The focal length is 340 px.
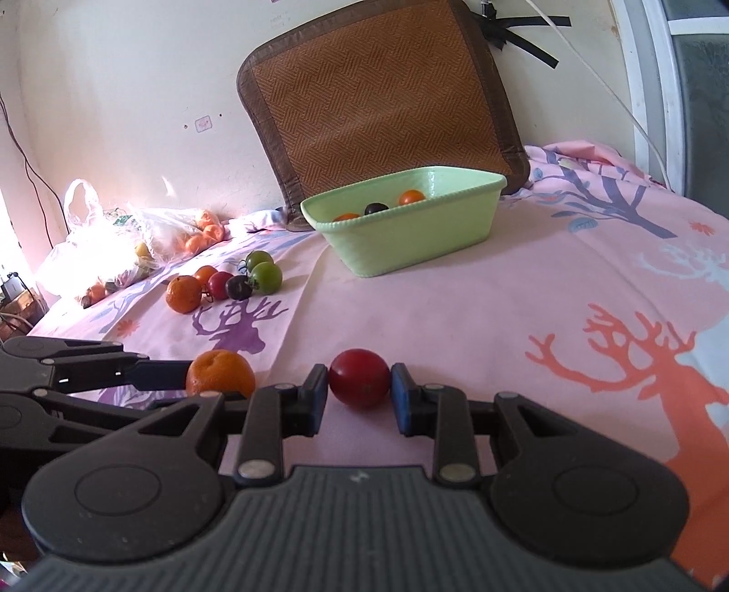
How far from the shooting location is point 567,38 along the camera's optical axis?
0.342m

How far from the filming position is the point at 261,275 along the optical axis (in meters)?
0.284

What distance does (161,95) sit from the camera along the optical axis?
0.473 m

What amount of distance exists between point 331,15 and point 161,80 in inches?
12.96

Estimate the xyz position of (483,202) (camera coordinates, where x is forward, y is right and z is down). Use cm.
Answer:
(25.0, 10.1, -7.1)

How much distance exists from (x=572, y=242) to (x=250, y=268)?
29.6cm

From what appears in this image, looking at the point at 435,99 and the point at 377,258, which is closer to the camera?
the point at 377,258

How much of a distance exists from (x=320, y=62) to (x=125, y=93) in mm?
409

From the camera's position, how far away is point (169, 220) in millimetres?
514

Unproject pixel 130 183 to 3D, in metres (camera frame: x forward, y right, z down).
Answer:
(0.568, -0.470, -0.226)

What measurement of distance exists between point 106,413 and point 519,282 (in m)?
0.241

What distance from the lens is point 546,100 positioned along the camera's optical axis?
407 millimetres

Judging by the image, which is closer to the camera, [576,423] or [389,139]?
[576,423]

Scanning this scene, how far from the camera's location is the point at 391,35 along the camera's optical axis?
15.07 inches

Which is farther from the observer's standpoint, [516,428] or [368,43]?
[368,43]

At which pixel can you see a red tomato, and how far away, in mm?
(360, 378), 133 mm

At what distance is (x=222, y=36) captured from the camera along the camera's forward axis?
0.413 metres

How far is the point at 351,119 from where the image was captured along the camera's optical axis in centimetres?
45.9
